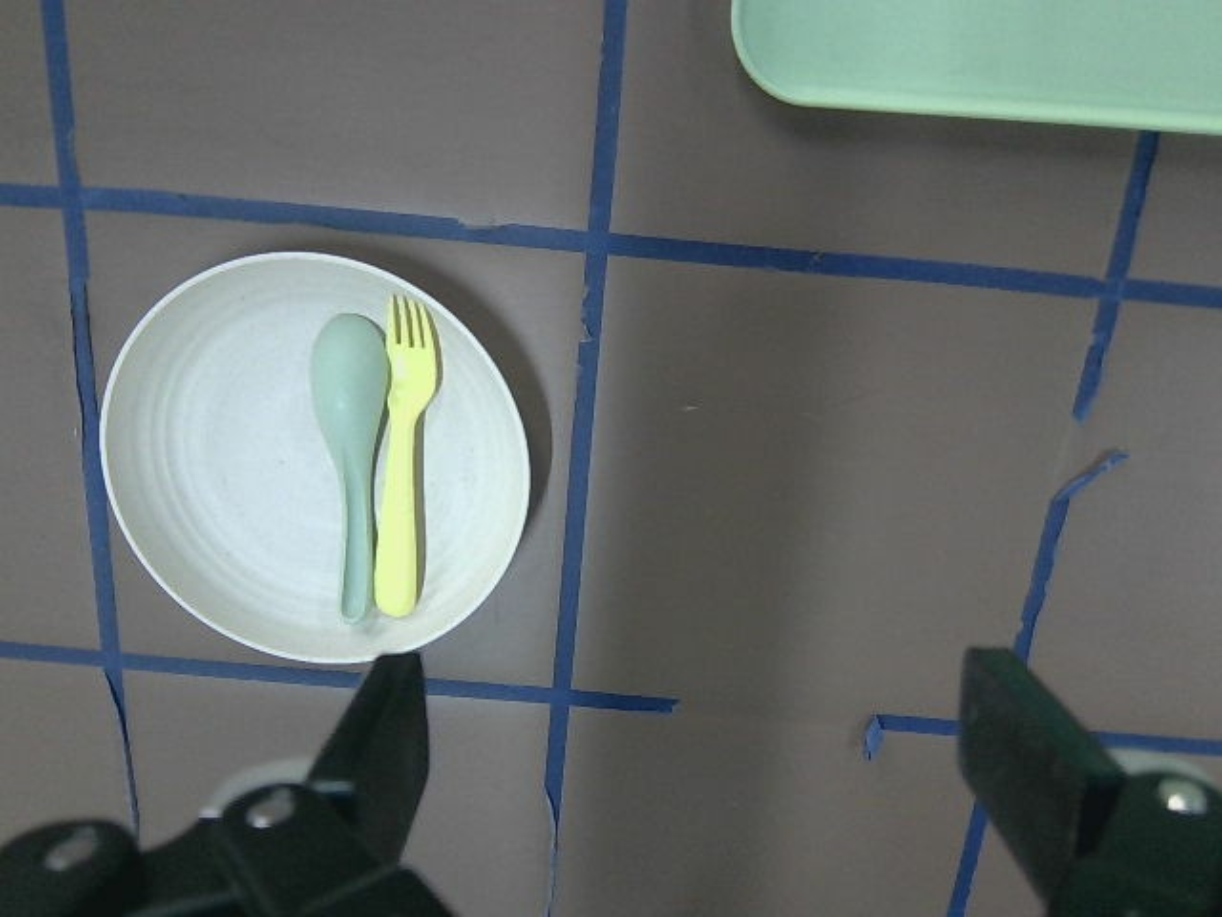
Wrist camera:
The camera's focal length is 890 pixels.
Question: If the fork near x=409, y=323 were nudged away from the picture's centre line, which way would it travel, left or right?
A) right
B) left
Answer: B

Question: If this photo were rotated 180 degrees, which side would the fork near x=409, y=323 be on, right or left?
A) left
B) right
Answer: B

